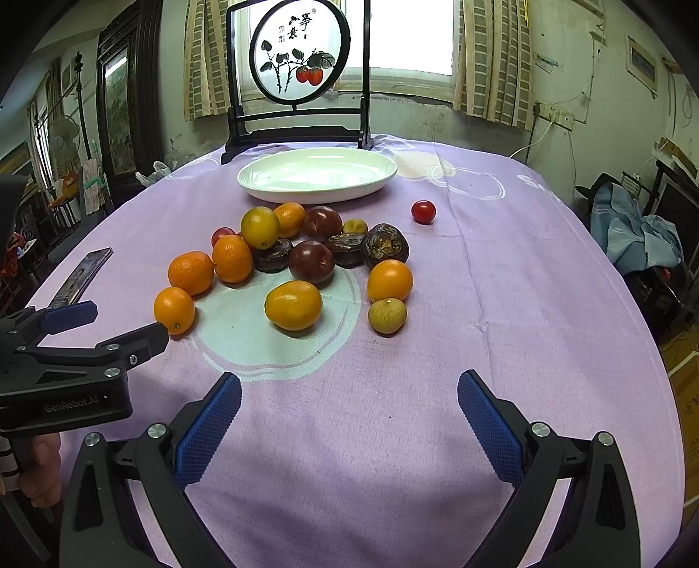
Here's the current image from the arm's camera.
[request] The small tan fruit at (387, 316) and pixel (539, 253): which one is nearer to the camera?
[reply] the small tan fruit at (387, 316)
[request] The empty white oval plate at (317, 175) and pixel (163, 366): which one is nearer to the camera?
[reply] pixel (163, 366)
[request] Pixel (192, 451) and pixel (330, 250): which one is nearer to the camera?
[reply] pixel (192, 451)
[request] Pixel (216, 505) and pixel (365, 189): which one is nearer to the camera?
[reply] pixel (216, 505)
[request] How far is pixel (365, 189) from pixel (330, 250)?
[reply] 13.0 centimeters
